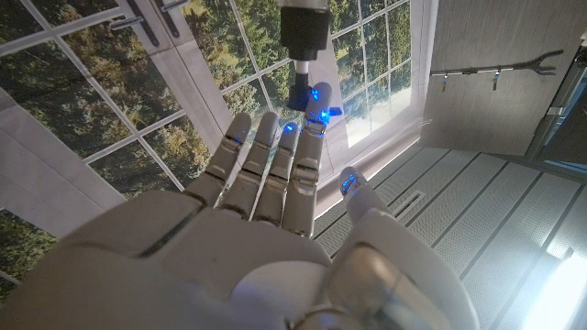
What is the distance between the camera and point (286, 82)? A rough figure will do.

61 centimetres.

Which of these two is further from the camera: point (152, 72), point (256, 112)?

Point (256, 112).

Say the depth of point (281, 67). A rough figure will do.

59 centimetres.

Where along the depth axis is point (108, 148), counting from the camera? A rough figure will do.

46 centimetres.

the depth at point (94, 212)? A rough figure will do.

49 centimetres.

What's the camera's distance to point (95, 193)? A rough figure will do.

48 centimetres.

